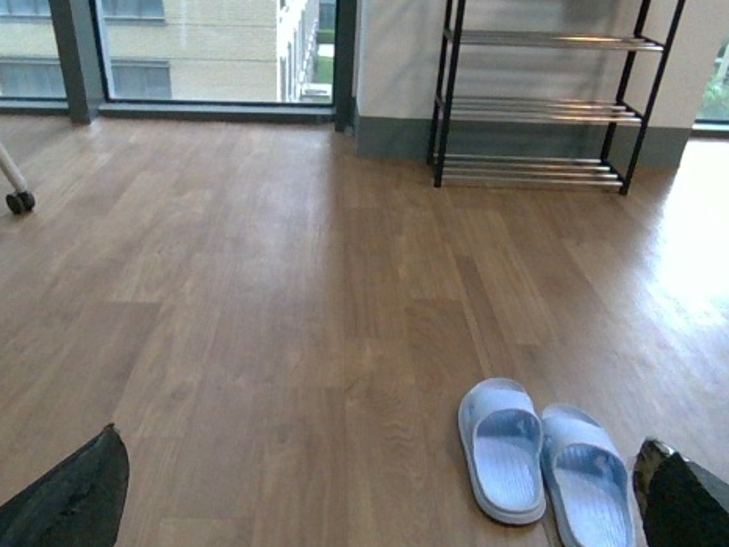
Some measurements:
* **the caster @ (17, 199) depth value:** 1.4 meters.
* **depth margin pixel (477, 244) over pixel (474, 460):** 0.6 meters.
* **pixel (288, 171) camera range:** 1.7 meters.
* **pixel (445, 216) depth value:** 1.5 meters.
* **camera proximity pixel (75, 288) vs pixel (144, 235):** Pixel (75, 288).
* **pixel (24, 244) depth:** 1.3 meters.
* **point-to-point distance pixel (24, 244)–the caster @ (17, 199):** 0.2 meters.
